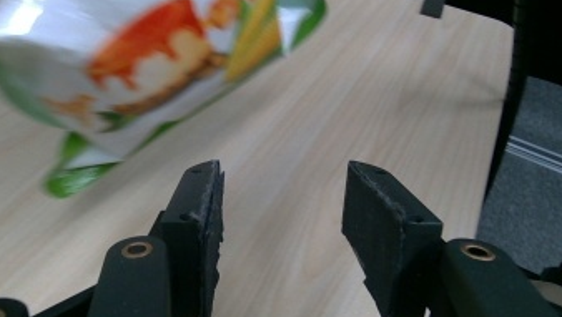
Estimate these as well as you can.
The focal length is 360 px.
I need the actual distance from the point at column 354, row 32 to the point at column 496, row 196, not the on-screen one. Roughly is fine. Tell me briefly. Somewhere around 936 millimetres.
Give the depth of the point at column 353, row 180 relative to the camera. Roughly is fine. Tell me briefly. Roughly 99 millimetres.
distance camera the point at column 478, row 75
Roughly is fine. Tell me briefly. Roughly 313 millimetres.
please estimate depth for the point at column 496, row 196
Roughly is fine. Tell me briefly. The depth is 1067 millimetres.
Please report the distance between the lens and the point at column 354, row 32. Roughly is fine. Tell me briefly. 338 millimetres, roughly.
